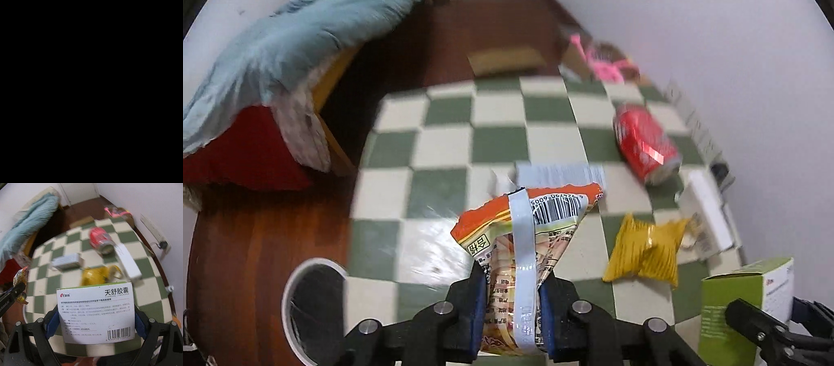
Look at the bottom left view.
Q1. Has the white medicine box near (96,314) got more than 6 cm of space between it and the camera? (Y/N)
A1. Y

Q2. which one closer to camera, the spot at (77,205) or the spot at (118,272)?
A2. the spot at (118,272)

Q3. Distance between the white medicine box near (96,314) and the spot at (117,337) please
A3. 3.9 cm

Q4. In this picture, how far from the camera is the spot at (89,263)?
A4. 30.8 cm

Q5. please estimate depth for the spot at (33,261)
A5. 42.8 cm

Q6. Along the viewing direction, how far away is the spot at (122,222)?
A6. 36.3 cm

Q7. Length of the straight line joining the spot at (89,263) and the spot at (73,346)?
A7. 29.0 cm

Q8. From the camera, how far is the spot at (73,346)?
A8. 20.2 cm

